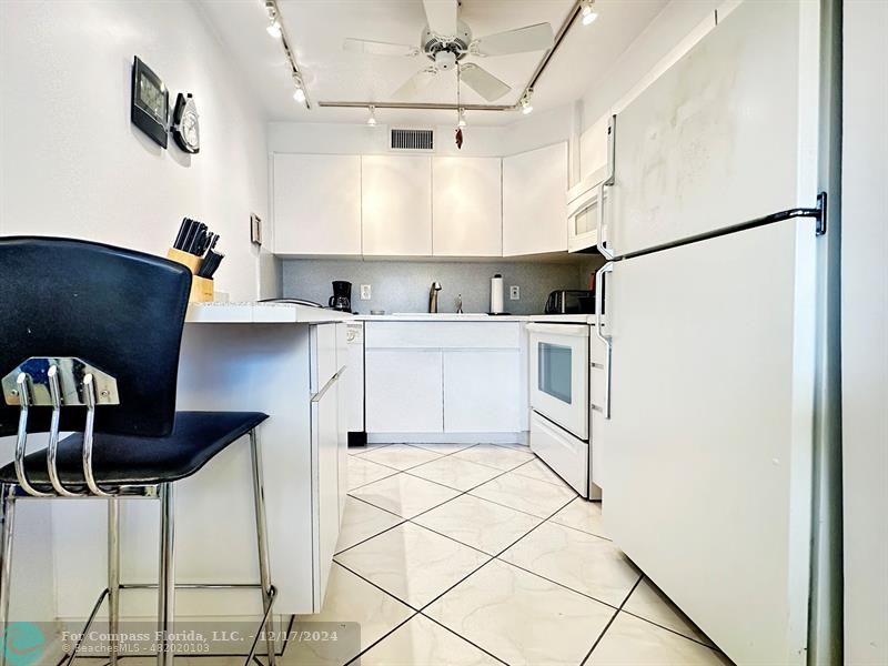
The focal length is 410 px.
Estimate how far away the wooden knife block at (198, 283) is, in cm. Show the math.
Edge pixels: (175, 248), (203, 302)
Real span ≈ 18.2 cm
Span in pixels = √((203 − 175)² + (302 − 248)²) = 61 px
Distance = focal length × real span ÷ span in pixels = 410 × 18.2 ÷ 61 = 122.3 cm
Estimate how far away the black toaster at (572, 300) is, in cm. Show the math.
Edge pixels: (546, 302), (594, 302)
Real span ≈ 32.5 cm
Span in pixels = 594 − 546 = 48 px
Distance = focal length × real span ÷ span in pixels = 410 × 32.5 ÷ 48 = 277.6 cm
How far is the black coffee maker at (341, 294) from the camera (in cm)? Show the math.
Edge pixels: (340, 280), (340, 311)
Real span ≈ 24.0 cm
Span in pixels = 311 − 280 = 31 px
Distance = focal length × real span ÷ span in pixels = 410 × 24.0 ÷ 31 = 317.4 cm
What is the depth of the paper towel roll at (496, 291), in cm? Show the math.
Edge pixels: (497, 273), (496, 314)
Real span ≈ 32.3 cm
Span in pixels = √((497 − 496)² + (314 − 273)²) = 41 px
Distance = focal length × real span ÷ span in pixels = 410 × 32.3 ÷ 41 = 323.0 cm
